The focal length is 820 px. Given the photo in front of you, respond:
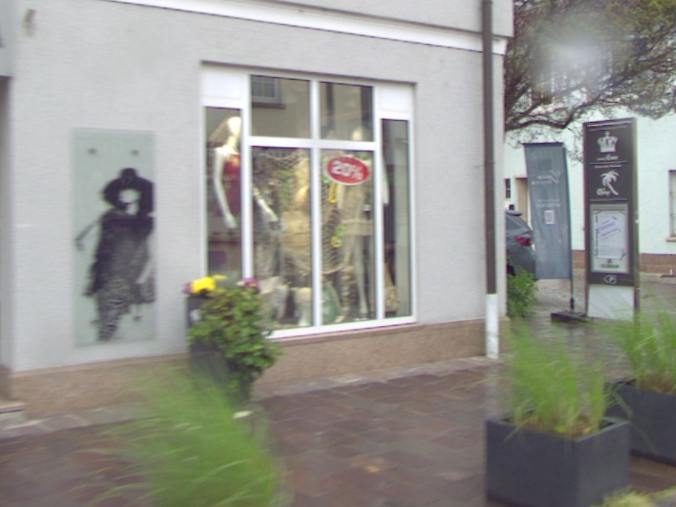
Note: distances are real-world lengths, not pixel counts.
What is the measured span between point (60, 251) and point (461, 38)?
4399 millimetres

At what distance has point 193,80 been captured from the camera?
6224 millimetres

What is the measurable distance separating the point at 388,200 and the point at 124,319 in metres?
2.96

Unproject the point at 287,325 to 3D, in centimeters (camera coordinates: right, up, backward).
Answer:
(-46, -60, -720)

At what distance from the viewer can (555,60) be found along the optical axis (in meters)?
10.3

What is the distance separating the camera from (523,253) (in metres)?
14.0

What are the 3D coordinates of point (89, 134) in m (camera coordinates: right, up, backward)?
(-1.79, 0.81, -5.70)

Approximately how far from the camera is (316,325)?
711 centimetres

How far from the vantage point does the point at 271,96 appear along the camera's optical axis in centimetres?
1120

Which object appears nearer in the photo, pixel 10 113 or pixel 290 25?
pixel 10 113

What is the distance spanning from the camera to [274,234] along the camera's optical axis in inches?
291

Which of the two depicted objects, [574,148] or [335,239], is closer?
[335,239]

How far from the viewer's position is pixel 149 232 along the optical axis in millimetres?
5995

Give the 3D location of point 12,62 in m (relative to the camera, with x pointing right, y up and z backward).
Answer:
(-2.21, 1.24, -5.32)

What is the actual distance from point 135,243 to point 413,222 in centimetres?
282

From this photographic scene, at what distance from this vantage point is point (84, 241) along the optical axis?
5706mm

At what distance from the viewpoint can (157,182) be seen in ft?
19.8

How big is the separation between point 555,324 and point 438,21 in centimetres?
463

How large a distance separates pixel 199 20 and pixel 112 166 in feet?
4.35

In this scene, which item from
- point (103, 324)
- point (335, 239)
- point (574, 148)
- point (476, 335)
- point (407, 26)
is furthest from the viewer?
point (574, 148)

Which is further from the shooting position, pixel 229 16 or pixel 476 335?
pixel 476 335

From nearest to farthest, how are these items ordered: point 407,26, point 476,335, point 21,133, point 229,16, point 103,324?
point 21,133, point 103,324, point 229,16, point 407,26, point 476,335

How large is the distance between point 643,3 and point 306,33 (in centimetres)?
613
